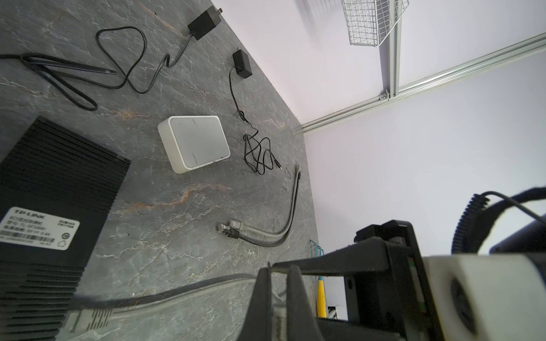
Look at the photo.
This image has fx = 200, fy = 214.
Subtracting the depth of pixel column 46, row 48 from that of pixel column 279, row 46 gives 413 mm.
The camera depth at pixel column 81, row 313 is 147 mm.
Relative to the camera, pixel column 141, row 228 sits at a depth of 213 mm.
